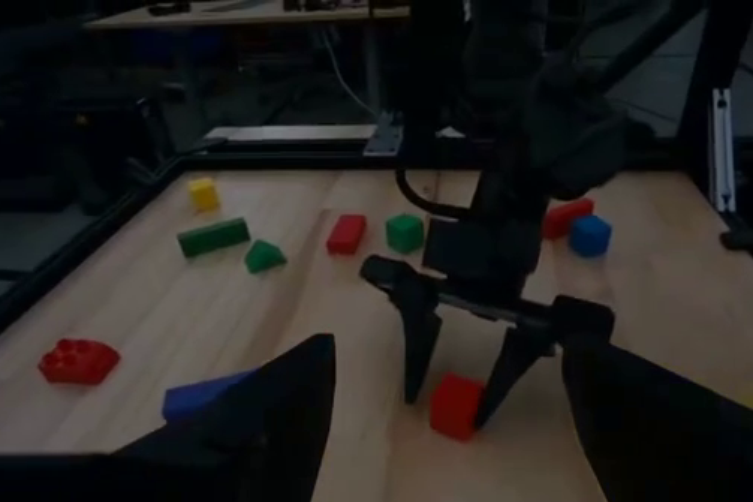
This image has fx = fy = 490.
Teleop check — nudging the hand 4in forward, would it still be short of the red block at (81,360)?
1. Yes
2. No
1.
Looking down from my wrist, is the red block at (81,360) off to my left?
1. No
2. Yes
2.
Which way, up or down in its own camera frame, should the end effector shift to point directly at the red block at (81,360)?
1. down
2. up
1.
